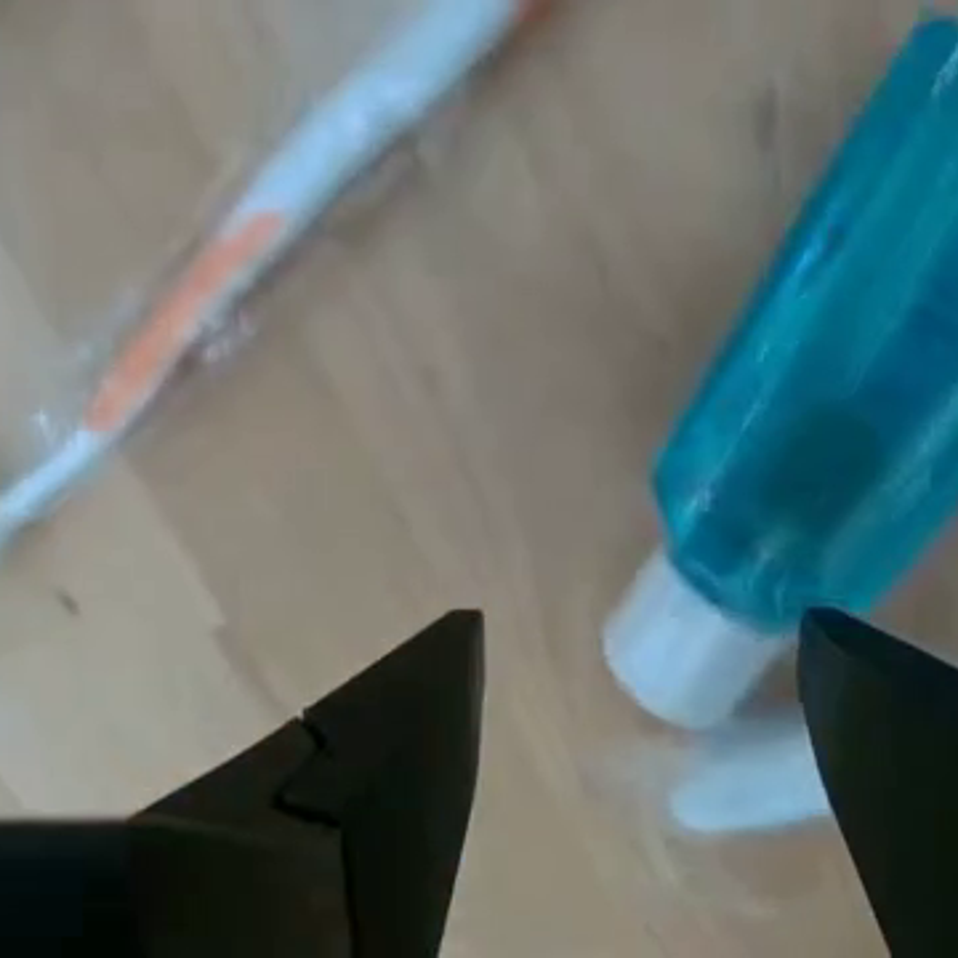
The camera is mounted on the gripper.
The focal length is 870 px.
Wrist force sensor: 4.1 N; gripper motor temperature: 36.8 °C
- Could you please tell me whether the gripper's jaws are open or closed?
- The jaws are open.
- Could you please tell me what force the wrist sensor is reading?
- It reads 4.1 N.
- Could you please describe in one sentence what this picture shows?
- A slightly blurry view past two black gripper jaws shows a teal bottle with a white cap, a long white-and-orange item in clear wrapping, and a partly hidden pale item on a wood-look surface.
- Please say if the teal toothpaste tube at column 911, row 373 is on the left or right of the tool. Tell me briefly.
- The answer is right.
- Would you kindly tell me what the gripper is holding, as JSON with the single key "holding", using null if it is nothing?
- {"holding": null}
